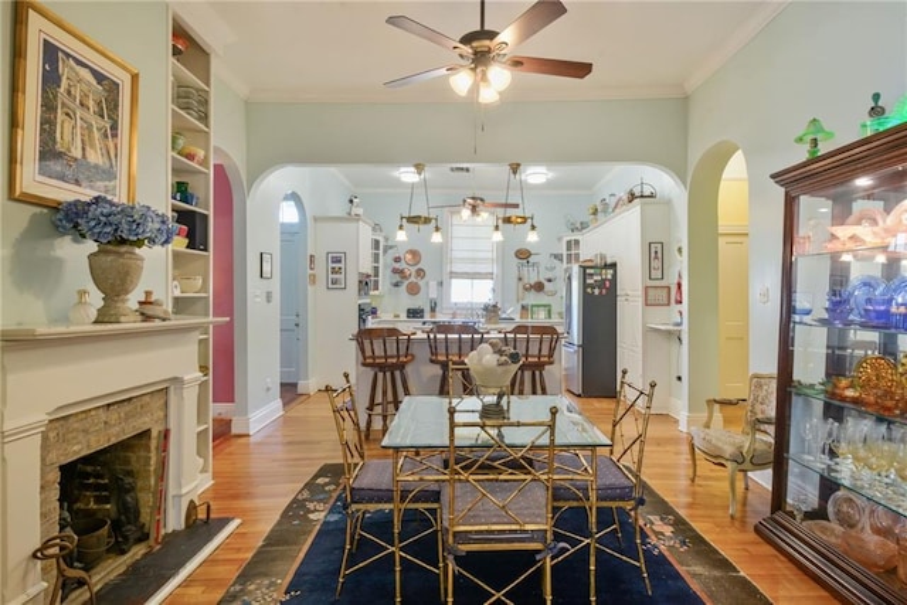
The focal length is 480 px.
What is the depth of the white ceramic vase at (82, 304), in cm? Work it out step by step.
Endpoints: (83, 288), (83, 325)
Actual size ≈ 15.7 cm
Size in the image = 325 − 288 = 37 px
Distance = focal length × actual size ÷ size in the image = 480 × 15.7 ÷ 37 = 203.7 cm
